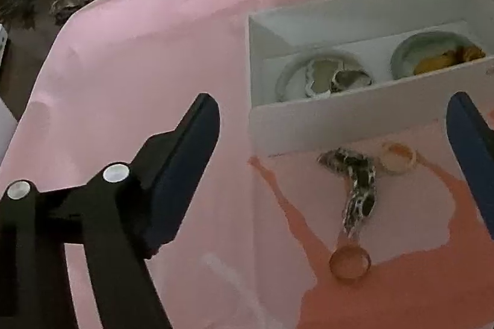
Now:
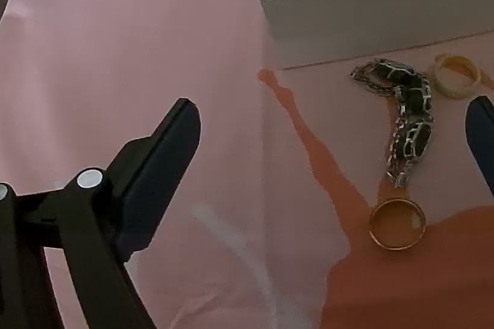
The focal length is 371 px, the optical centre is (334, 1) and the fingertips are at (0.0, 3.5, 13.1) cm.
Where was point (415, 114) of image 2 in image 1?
[363, 187]
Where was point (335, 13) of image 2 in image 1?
[305, 116]
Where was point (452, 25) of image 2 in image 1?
[393, 120]
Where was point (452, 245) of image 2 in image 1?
[391, 279]
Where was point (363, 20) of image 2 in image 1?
[323, 121]
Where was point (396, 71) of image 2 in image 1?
[348, 157]
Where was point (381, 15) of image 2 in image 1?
[336, 117]
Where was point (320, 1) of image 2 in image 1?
[293, 108]
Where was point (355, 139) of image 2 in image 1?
[320, 205]
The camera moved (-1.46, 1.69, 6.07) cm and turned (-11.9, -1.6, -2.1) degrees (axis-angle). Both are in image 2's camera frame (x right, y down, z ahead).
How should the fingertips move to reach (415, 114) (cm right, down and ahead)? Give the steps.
Same point in image 1: (363, 187)
Lens distortion: noticeable, but triangulation still works here
With the camera's turn undone = (363, 187) rotated by (11.9, 1.6, 2.1) degrees = (366, 100)
Disparity in x = 366 − 415 = -49 px
Pixels from centre = 366 − 334 = 32 px
Depth = (focal length × move right − pixels from centre × move ahead) ÷ disparity = (371 × (-1.46) − 32 × 6.07) ÷ (-49) = (-541.66 − 194.24) ÷ (-49) = -735.9 ÷ (-49) = 15.0 cm
Right of the camera ≈ 3.5 cm
Down from the camera ≈ 4.8 cm
From the fingertips = (right, down, depth) − fingertips = (3.5, 4.8, 15.0) − (0.0, 3.5, 13.1) = (3.5, 1.3, 1.9) cm
Is that point where the fingertips would close? maybe
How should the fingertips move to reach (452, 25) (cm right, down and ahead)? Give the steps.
Same point in image 1: (393, 120)
Lens distortion: small
With the camera's turn undone = (393, 120) rotated by (11.9, 1.6, 2.1) degrees = (398, 42)
Disparity in x = 398 − 452 = -54 px
Pixels from centre = 398 − 334 = 64 px
Depth = (focal length × move right − pixels from centre × move ahead) ÷ disparity = (371 × (-1.46) − 64 × 6.07) ÷ (-54) = (-541.66 − 388.48) ÷ (-54) = -930.14 ÷ (-54) = 17.2 cm
Right of the camera ≈ 5.7 cm
Down from the camera ≈ 1.1 cm
From the fingertips = (right, down, depth) − fingertips = (5.7, 1.1, 17.2) − (0.0, 3.5, 13.1) = (5.7, -2.4, 4.1) cm
Is that point where the fingertips would close? no
